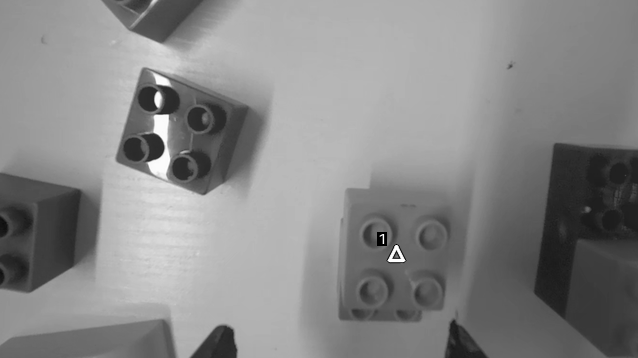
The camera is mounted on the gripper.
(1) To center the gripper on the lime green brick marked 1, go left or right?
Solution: Pretty sure it's right.
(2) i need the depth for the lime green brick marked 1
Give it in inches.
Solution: 4.1 inches from the camera.
